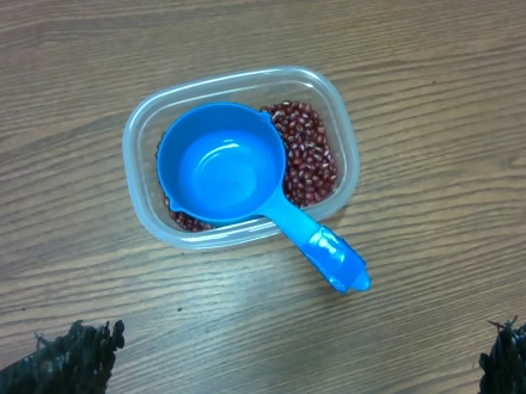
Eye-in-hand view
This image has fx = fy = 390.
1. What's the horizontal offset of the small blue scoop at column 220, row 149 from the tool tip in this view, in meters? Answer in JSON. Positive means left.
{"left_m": 0.068}
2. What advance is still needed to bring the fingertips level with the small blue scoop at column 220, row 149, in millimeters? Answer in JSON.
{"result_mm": 226}
